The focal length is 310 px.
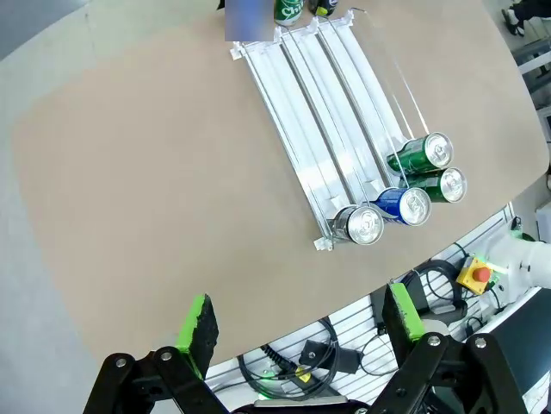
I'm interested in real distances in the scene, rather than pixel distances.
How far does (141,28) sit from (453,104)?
59.25 inches

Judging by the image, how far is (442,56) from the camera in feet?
1.811

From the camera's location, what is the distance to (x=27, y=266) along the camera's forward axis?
1178 mm

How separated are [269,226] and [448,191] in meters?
0.285

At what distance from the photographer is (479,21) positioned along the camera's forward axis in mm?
571

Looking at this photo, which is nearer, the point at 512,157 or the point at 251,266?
the point at 251,266

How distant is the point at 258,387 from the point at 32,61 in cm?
194.0

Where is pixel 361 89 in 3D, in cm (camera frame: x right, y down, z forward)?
(15.6, -22.0, 52.4)

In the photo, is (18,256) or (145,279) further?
(18,256)

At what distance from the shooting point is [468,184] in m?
0.560

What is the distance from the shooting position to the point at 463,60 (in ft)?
1.838

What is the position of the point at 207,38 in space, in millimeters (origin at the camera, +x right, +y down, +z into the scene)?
(-121, -311, 496)

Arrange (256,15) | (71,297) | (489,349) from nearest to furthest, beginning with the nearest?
(489,349) → (256,15) → (71,297)

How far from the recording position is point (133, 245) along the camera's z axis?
48.9cm

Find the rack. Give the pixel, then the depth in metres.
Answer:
[327,113], 0.516 metres

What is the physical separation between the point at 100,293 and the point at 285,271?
1.093 ft

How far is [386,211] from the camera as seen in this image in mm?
434

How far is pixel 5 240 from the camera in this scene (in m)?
1.161
